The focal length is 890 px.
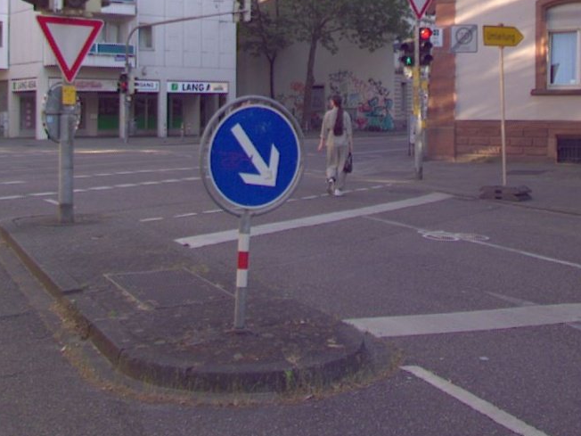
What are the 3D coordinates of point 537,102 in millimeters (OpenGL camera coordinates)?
(6462, 2901, -22756)

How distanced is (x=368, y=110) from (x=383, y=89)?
1863 millimetres

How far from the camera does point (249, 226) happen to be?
1127cm

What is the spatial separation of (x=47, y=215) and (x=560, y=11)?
15.4 metres

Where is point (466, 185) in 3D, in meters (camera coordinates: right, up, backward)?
(3.61, 0.65, -18.10)

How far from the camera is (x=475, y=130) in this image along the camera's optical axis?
23.6 metres

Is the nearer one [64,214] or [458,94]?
[64,214]

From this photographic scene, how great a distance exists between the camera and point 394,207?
14224 mm

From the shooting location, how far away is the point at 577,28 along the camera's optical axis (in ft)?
73.1

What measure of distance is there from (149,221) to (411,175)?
34.4ft

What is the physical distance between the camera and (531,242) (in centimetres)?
1029

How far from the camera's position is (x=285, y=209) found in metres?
13.6

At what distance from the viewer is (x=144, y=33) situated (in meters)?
50.2

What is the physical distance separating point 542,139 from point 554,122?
1.75 feet

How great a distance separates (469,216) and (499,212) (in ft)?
3.04

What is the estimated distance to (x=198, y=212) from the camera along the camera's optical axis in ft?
42.2

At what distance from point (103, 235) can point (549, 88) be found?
1652 centimetres

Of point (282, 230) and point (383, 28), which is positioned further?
point (383, 28)

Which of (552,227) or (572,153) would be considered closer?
(552,227)

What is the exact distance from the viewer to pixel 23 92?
47.5 metres

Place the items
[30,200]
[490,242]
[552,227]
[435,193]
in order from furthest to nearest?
1. [435,193]
2. [30,200]
3. [552,227]
4. [490,242]

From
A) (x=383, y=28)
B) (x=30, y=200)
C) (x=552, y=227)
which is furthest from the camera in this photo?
(x=383, y=28)

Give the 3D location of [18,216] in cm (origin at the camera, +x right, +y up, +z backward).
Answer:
(-357, 5, -1197)
